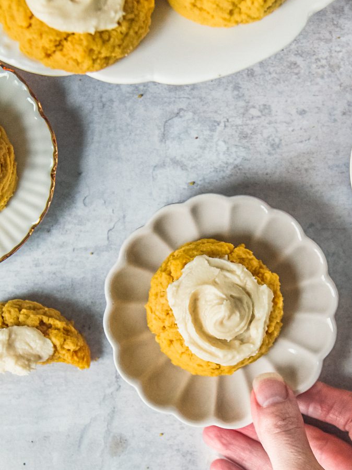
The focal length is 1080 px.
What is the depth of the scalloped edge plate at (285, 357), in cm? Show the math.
Endpoints: (105, 310), (337, 310)
Actual span ≈ 12.3 cm
Apparent span = 337 - 105 = 232 px
Depth = focal length * actual span / apparent span = 1080 * 12.3 / 232 = 57.3 cm
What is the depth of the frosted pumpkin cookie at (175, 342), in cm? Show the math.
Endpoints: (145, 307), (283, 307)
Actual span ≈ 7.0 cm
Apparent span = 283 - 145 = 138 px
Depth = focal length * actual span / apparent span = 1080 * 7.0 / 138 = 54.8 cm
